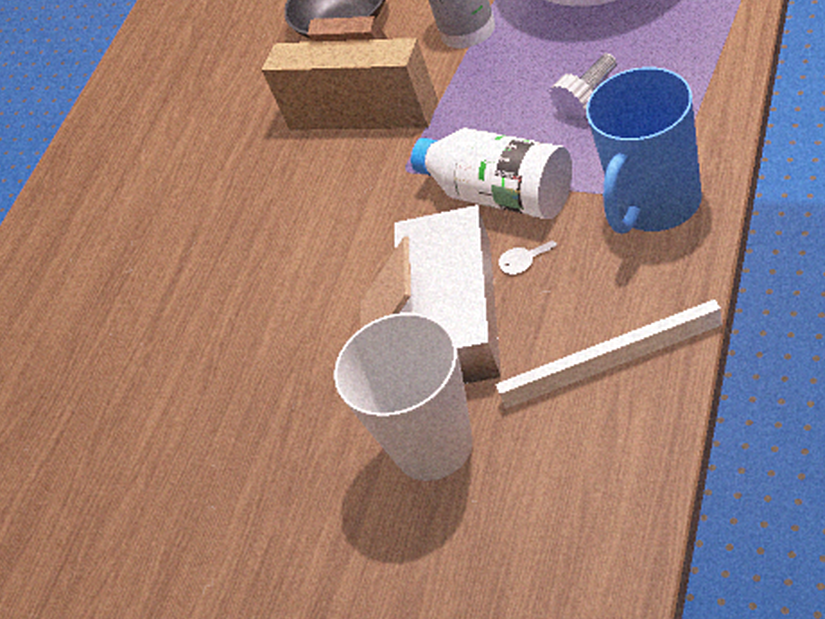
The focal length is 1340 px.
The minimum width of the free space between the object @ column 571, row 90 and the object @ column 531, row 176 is 6.3 centimeters.
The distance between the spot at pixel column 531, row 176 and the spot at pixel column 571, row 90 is 11.6 centimeters.
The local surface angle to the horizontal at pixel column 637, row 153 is 88°.
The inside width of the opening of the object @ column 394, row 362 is 8.1 centimeters.
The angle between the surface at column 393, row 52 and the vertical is 90°.
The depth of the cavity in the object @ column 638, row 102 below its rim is 9.9 centimeters.
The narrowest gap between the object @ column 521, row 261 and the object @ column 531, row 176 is 1.8 centimeters.
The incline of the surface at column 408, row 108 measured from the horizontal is 90°.
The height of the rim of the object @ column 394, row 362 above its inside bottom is 9.5 centimeters.
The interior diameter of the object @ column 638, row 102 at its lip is 7.4 centimeters.
